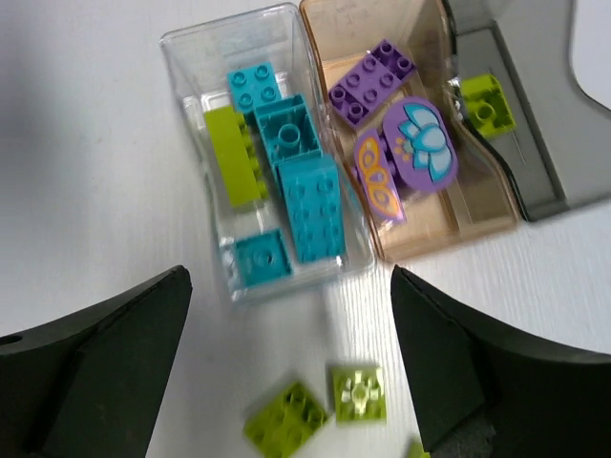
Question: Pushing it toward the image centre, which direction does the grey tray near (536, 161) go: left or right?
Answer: left

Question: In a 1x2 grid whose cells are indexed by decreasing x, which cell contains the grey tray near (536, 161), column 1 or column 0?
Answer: column 0

